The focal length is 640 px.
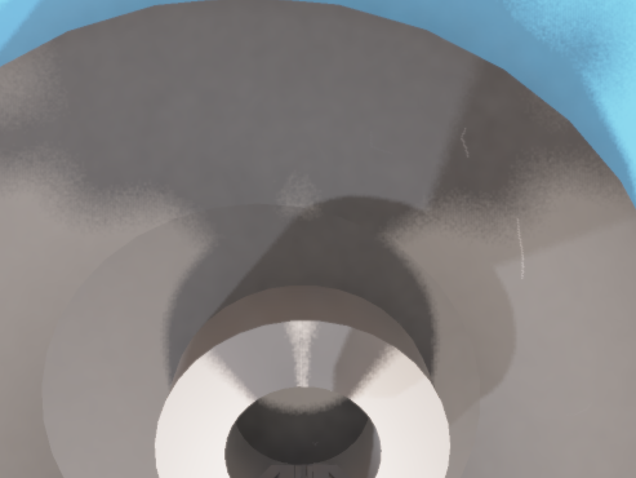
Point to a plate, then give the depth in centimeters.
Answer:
(227, 200), 13.1 centimeters

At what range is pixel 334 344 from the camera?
121 mm

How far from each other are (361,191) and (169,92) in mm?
42

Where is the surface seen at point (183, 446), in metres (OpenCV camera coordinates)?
(-0.027, 0.042, 0.126)

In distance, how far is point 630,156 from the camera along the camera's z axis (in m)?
0.14

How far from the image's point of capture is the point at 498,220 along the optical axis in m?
0.13

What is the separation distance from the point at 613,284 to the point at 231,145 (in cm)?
8.1

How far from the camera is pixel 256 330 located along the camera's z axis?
0.393ft

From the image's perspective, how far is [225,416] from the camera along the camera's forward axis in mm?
125

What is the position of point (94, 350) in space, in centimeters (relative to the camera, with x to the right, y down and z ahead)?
(-5.0, 2.5, 14.0)

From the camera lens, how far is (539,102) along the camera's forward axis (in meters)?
0.12

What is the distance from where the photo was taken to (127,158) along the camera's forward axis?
0.400ft

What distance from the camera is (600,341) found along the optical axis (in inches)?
5.29
